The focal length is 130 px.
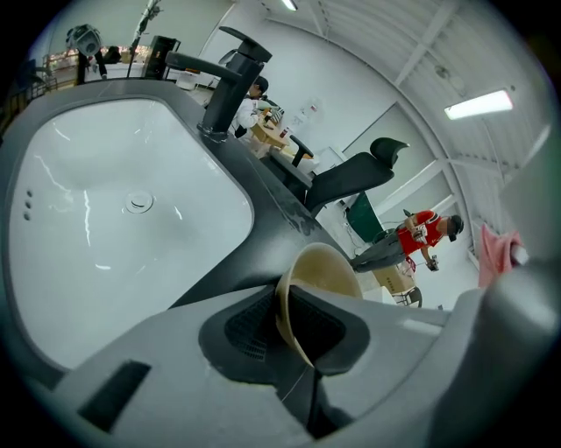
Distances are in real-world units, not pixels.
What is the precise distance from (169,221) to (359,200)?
297.2cm

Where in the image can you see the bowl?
[326, 267]

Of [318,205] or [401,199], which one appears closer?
[318,205]

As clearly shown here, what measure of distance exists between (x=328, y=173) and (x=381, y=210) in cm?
280.2

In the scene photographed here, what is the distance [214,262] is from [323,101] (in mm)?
3489

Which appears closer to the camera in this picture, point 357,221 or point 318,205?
point 318,205

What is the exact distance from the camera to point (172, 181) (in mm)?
130

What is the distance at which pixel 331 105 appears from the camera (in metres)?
2.21

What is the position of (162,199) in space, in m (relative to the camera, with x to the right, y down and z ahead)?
(-0.125, -0.021, 0.114)

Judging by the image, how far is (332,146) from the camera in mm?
2399

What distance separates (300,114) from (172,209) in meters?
3.14

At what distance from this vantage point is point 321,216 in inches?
80.44

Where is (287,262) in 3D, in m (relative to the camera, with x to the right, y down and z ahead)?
(0.010, 0.057, 0.171)

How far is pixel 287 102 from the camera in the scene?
8.149 feet

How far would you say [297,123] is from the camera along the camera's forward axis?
2.43 metres

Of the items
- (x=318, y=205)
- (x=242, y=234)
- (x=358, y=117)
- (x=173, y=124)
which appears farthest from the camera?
(x=358, y=117)

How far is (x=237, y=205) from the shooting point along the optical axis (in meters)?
0.17

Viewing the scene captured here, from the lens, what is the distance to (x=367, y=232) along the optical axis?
2515 millimetres
